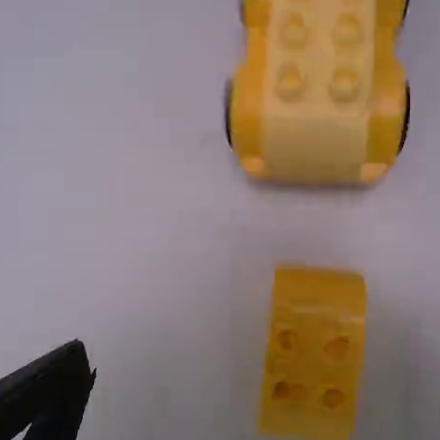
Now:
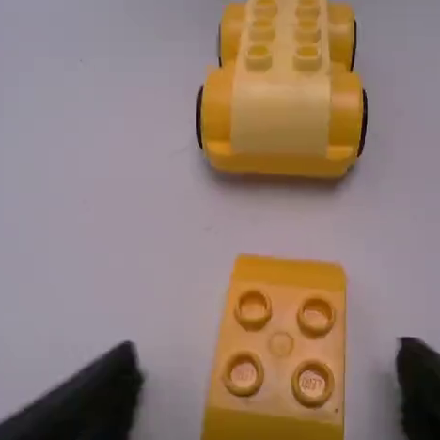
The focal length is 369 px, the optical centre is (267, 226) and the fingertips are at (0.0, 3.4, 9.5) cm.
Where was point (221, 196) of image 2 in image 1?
[253, 193]
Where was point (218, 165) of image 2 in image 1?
[249, 172]
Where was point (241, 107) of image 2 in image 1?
[273, 137]
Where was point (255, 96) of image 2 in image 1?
[288, 127]
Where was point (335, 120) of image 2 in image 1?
[372, 137]
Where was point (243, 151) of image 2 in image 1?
[276, 171]
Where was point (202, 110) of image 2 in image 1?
[232, 118]
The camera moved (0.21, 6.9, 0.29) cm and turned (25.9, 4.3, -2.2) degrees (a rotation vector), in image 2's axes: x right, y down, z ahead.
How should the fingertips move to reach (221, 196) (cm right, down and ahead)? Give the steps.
Match in image 1: (253, 193)
Lens distortion: small
Without the rotation = (253, 193) rotated by (-25.9, -4.3, 2.2) degrees = (221, 365)
Shift in y = 365 − 196 = 169 px
Pixels from centre = 365 − 226 = 139 px
Depth = (focal length × move down − pixels from centre × move ahead) ÷ shift = (369 × 6.9 − 139 × 0.29) ÷ 169 = (2546.1 − 40.31) ÷ 169 = 2505.79 ÷ 169 = 14.8 cm
Right of the camera = (x − centre x) × depth ÷ focal length = (221 − 267) × 14.8 ÷ 369 = -1.8 cm
Down from the camera = (y − centre y) × depth ÷ focal length = (196 − 226) × 14.8 ÷ 369 = -1.2 cm
Offset = (right, down, depth) − fingertips = (-1.8, -1.2, 14.8) − (0.0, 3.4, 9.5) = (-1.8, -4.6, 5.3) cm
If I closed now, would that point be between the fingertips? no
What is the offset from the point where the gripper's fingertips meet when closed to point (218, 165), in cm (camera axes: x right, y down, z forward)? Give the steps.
Match in image 1: (249, 172)
Lens distortion: small
Without the rotation = (249, 172) rotated by (-25.9, -4.3, 2.2) degrees = (218, 342)
Shift in y = 342 − 165 = 177 px
Pixels from centre = 342 − 226 = 116 px
Depth = (focal length × move down − pixels from centre × move ahead) ÷ shift = (369 × 6.9 − 116 × 0.29) ÷ 177 = (2546.1 − 33.64) ÷ 177 = 2512.46 ÷ 177 = 14.2 cm
Right of the camera = (x − centre x) × depth ÷ focal length = (218 − 267) × 14.2 ÷ 369 = -1.9 cm
Down from the camera = (y − centre y) × depth ÷ focal length = (165 − 226) × 14.2 ÷ 369 = -2.3 cm
Offset = (right, down, depth) − fingertips = (-1.9, -2.3, 14.2) − (0.0, 3.4, 9.5) = (-1.9, -5.7, 4.7) cm
If I closed now, would that point be between the fingertips? no
